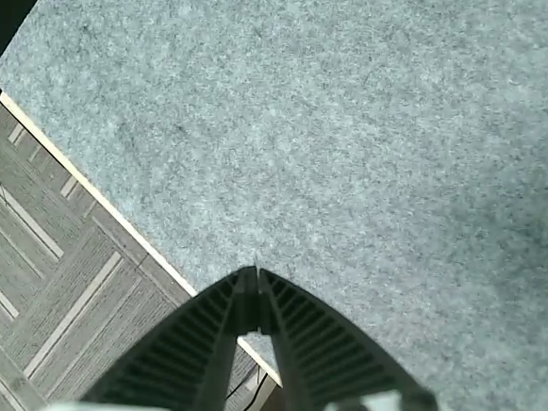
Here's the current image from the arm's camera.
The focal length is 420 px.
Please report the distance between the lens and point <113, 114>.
roughly 309 millimeters
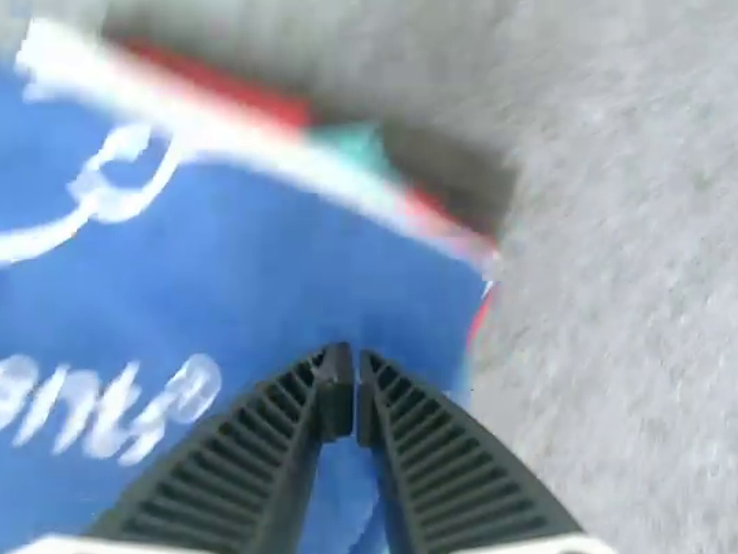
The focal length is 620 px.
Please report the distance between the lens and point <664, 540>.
roughly 255 millimeters
